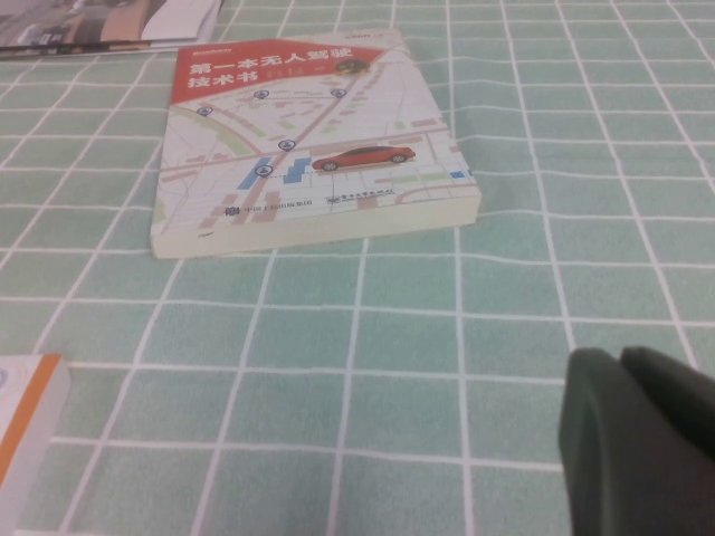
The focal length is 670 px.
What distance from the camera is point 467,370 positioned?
0.28m

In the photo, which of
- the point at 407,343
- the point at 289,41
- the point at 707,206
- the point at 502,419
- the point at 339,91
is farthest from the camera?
the point at 289,41

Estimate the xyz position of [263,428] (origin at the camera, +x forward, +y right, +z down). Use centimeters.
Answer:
(26.5, -3.4, 6.0)

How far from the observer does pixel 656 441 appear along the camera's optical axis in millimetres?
75

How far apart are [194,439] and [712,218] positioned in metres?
0.28

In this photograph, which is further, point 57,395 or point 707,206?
point 707,206

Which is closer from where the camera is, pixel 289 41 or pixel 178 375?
pixel 178 375

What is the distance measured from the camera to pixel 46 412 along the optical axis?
267 millimetres

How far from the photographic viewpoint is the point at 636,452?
71 mm

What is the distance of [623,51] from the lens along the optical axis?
510mm

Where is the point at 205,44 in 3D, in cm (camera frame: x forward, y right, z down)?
(54.0, -11.4, -18.4)

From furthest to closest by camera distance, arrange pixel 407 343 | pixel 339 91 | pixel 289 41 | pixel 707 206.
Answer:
pixel 289 41
pixel 339 91
pixel 707 206
pixel 407 343

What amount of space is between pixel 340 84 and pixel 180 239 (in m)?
0.17

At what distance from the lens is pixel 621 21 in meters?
0.55

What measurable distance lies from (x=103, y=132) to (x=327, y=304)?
23.4 centimetres

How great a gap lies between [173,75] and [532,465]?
392mm

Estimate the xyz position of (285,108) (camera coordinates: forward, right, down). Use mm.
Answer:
(434, -40, -107)

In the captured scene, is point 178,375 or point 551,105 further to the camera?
point 551,105

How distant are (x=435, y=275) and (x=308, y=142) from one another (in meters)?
0.12

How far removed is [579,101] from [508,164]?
96 mm

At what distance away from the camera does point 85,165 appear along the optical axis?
42.7cm

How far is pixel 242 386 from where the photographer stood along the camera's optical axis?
283mm

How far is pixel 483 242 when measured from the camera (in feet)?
1.15
